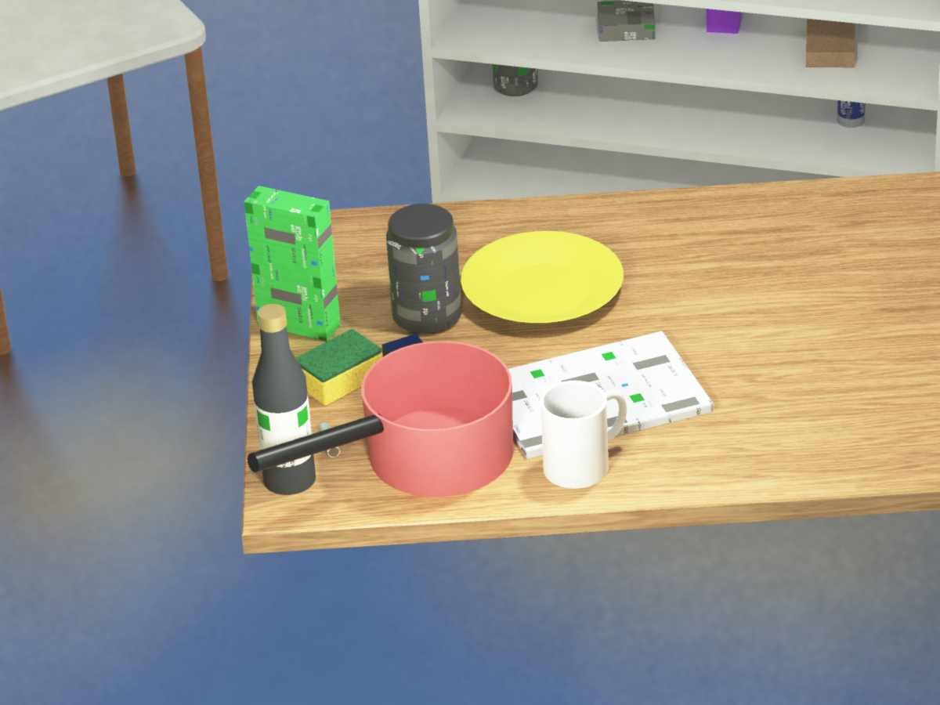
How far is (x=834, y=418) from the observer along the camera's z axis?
3.403 metres

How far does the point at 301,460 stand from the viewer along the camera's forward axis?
3317mm

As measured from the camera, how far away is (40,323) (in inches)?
187.36

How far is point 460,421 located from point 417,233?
0.784 feet

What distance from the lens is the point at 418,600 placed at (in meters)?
4.158

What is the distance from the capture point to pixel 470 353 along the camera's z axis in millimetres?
3397

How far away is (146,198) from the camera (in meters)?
5.046

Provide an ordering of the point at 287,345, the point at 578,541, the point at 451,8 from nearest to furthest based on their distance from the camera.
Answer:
the point at 287,345 < the point at 578,541 < the point at 451,8

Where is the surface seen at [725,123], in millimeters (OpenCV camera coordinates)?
(398, -356, 4611)

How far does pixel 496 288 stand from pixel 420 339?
0.530ft

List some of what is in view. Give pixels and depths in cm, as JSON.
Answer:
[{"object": "sponge", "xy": [338, 366], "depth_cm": 346.6}, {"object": "bottle", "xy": [281, 403], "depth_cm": 326.3}]

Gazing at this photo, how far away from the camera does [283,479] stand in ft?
10.909

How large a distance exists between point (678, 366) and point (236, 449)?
1.156 meters

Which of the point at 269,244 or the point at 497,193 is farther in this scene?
the point at 497,193

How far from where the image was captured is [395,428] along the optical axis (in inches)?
129.07

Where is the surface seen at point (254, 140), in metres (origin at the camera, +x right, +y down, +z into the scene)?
(-0.376, -0.370, 5.181)

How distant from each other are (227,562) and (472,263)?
0.799m

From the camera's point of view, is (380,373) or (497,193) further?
(497,193)
